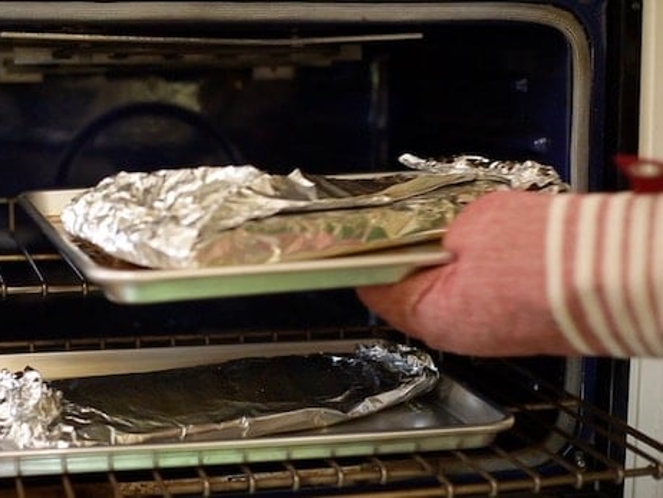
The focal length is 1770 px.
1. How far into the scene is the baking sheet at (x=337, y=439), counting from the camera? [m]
Close to 1.376 m.
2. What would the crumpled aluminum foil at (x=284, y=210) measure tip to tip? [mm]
Maybe 371 mm.
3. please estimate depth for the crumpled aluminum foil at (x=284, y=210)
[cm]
Looks like 130.3 cm.
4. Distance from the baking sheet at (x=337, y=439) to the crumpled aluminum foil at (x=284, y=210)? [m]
My estimate is 0.196 m.
